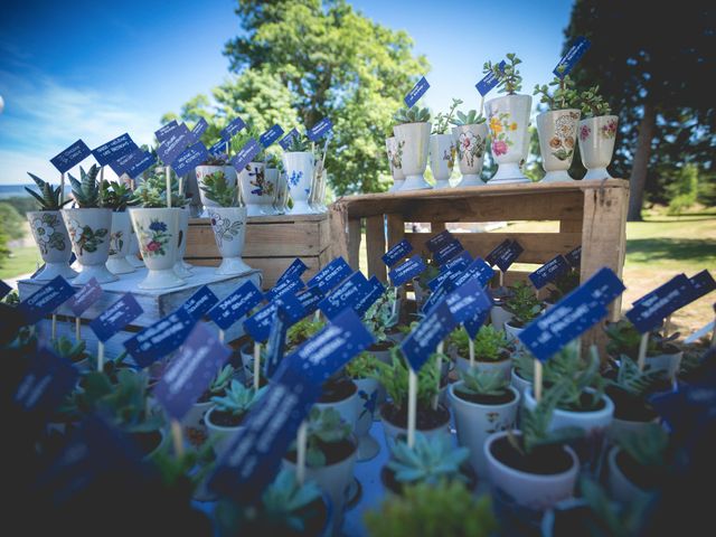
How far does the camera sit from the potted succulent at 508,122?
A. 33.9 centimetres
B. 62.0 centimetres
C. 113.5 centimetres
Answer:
B
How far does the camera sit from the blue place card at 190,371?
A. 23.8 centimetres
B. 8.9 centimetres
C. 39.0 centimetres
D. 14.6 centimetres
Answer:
C
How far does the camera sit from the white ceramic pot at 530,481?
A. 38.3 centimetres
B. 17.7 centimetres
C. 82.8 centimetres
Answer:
A
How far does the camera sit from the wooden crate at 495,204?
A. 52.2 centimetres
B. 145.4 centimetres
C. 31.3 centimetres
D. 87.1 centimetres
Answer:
D
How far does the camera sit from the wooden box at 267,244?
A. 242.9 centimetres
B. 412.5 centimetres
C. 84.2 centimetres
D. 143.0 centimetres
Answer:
C
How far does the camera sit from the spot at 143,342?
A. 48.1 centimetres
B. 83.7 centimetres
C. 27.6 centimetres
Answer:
A
